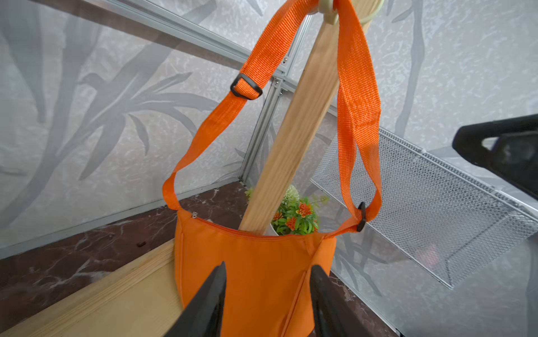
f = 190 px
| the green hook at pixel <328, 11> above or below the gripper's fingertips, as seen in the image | above |
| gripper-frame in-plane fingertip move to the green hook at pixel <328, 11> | right by 5.1 centimetres / up by 12.6 centimetres |
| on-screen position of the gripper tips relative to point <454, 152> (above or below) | below |
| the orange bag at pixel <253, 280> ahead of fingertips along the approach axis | 11.2 centimetres |
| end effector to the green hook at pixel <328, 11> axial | 13.6 centimetres |
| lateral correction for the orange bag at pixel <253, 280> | left |
